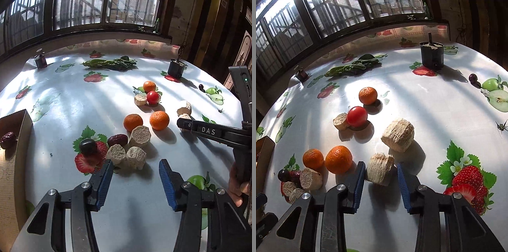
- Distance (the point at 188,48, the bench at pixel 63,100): 1.53 meters
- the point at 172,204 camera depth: 0.07 meters
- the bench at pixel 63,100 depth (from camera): 0.25 meters
